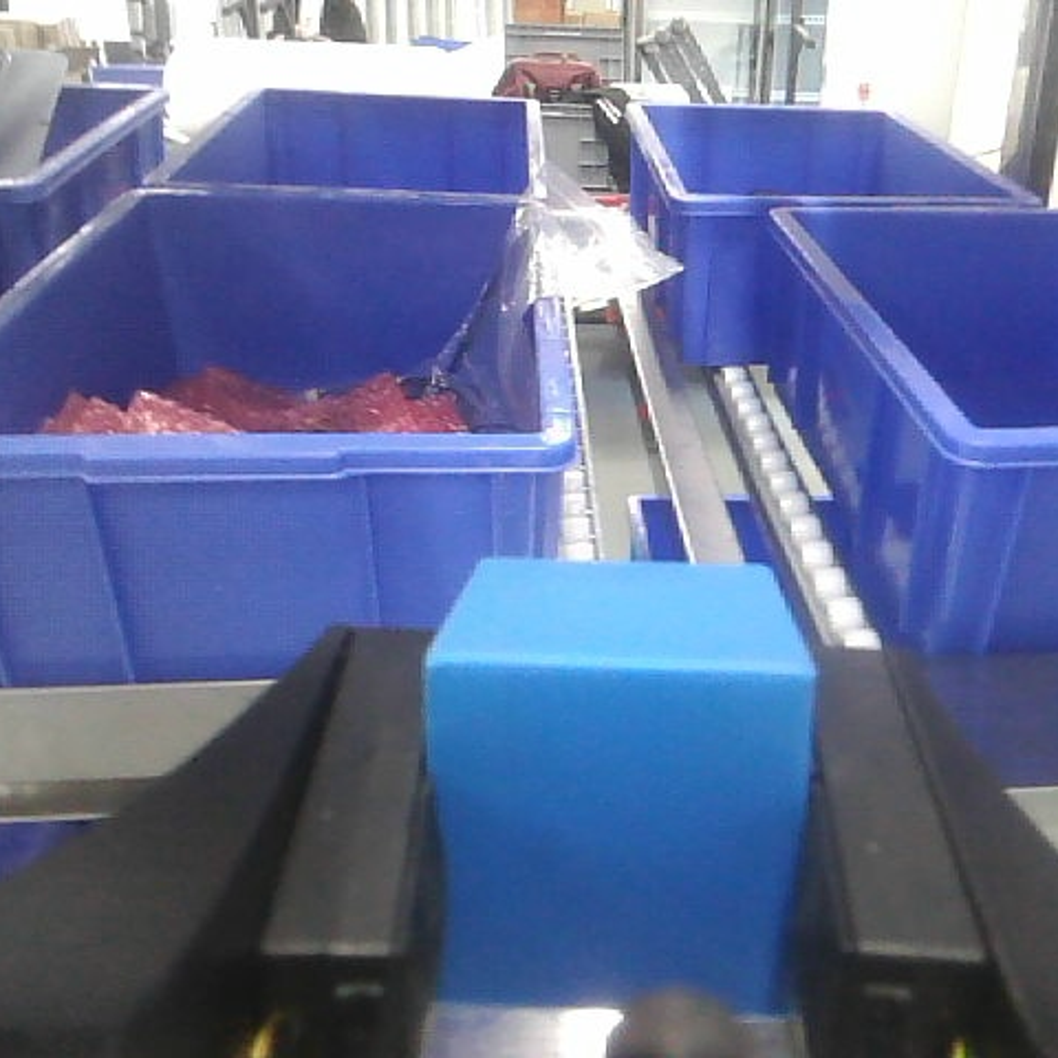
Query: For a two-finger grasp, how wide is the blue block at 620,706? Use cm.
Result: 3.2 cm
